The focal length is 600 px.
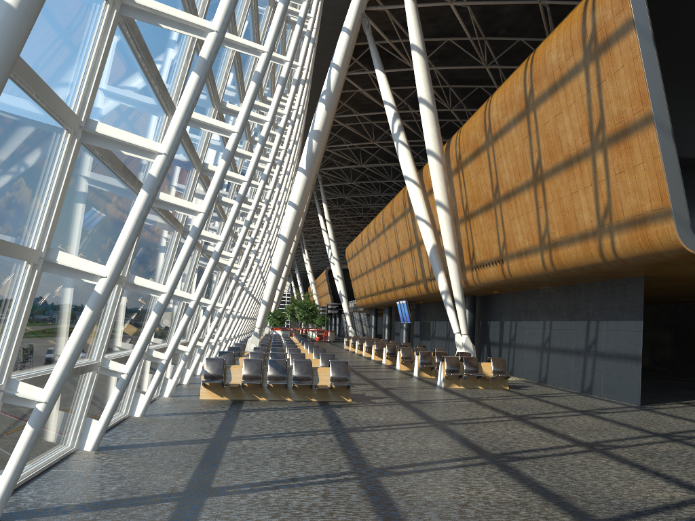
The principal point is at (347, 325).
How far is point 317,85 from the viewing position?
31.1 metres

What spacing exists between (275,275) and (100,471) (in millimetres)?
14038

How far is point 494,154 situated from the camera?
54.2 ft

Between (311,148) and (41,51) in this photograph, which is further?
(311,148)

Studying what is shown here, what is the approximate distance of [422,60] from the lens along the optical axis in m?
19.1

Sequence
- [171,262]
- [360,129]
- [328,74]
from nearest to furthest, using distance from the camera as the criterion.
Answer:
1. [171,262]
2. [328,74]
3. [360,129]

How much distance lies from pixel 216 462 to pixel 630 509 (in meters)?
4.50

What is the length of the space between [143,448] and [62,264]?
11.8ft

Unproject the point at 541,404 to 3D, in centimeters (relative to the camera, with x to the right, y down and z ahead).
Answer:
(442, 180, 1360)

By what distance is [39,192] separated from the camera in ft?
15.3

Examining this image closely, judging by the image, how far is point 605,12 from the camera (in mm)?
10610

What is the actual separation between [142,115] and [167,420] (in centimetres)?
516

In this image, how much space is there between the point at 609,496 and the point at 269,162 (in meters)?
9.77

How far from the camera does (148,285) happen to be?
7.62m

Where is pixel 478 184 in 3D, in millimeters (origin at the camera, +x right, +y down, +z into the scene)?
(3969, -4271, 18083)

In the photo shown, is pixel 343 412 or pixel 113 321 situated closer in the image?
pixel 113 321

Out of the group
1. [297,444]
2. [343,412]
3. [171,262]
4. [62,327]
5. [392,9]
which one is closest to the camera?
[62,327]

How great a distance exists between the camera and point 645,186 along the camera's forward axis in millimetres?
10589

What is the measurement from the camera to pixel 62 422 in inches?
274

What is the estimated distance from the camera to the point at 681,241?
10.1 meters

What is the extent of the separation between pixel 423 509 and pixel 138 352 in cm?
413

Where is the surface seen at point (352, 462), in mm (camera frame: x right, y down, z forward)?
(63, 1682, 7349)
